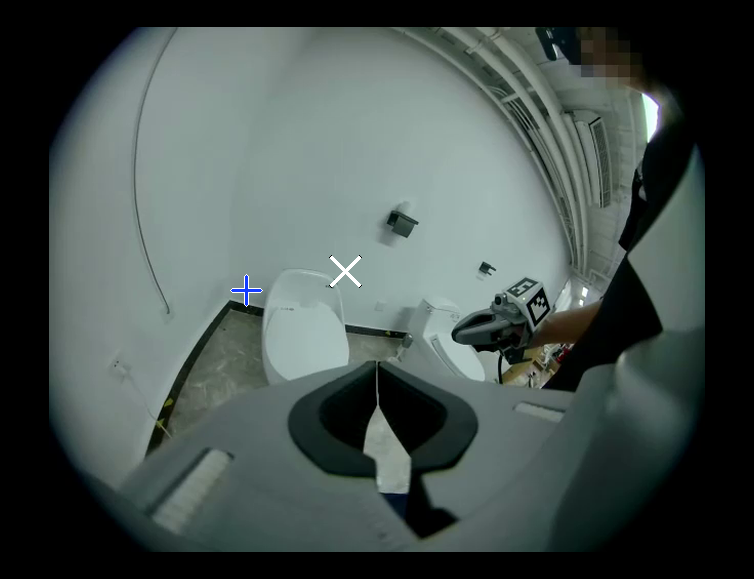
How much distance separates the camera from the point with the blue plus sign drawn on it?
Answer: That's 1.012 meters.
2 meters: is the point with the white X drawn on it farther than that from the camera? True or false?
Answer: False.
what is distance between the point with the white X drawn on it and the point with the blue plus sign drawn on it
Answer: It's about 0.819 meters.
